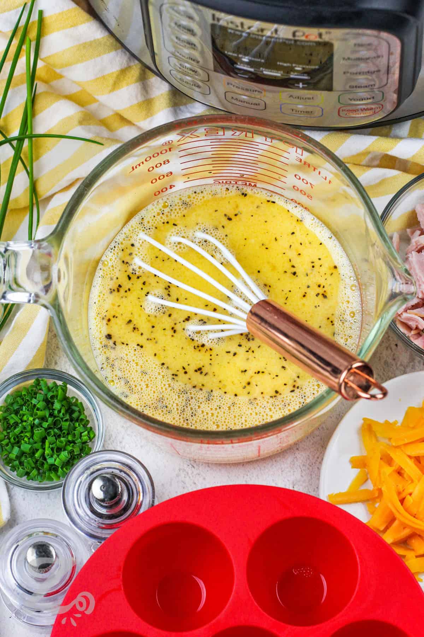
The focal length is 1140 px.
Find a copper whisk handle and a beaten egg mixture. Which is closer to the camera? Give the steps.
Copper whisk handle: pixel (313, 352), depth ≈ 47.5 cm
Beaten egg mixture: pixel (199, 359), depth ≈ 57.5 cm
Comparison: 47.5 < 57.5
Closer: copper whisk handle
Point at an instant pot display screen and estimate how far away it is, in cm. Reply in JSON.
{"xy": [272, 58], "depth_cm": 54.4}
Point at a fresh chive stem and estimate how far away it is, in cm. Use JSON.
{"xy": [29, 137], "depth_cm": 63.3}
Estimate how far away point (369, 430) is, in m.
0.617
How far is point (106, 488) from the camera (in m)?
0.593
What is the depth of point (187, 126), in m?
0.570
